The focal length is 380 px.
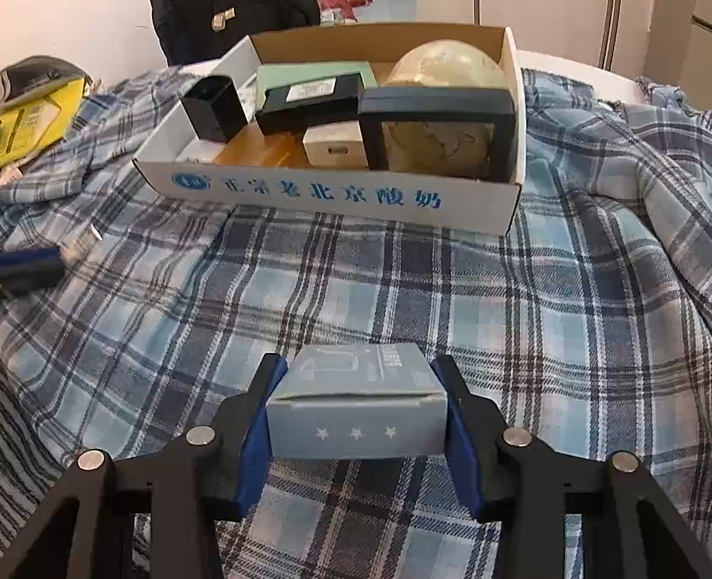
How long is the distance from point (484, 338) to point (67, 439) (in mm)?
224

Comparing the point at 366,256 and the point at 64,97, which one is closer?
the point at 366,256

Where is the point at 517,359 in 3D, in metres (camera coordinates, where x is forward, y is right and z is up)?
(0.151, 0.069, -0.031)

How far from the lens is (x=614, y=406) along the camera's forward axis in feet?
0.430

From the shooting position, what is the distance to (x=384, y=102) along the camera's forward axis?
14.9cm

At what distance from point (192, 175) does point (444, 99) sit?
5.99 inches

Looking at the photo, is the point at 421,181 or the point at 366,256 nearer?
the point at 421,181

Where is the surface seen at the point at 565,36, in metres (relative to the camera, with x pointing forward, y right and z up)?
(1.031, 0.793, 0.927)

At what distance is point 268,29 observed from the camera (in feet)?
3.601

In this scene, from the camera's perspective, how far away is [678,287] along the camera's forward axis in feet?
0.419

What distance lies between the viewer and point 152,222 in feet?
0.771

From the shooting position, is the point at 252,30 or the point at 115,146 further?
the point at 252,30

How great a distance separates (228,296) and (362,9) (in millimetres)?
3103

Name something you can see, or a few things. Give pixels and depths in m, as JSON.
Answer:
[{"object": "pale globe", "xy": [446, 65], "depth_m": 0.159}, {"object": "flat black case", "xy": [317, 105], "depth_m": 0.210}, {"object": "black cup", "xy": [215, 107], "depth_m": 0.210}, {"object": "open cardboard box", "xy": [330, 196], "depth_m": 0.194}, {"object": "small white box", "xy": [333, 152], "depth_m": 0.222}, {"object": "small grey-blue carton", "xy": [357, 412], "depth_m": 0.094}]

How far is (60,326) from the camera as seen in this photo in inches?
7.87

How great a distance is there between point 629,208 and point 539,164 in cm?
6.3

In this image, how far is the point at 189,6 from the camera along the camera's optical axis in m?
1.002

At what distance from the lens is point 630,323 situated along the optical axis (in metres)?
0.149
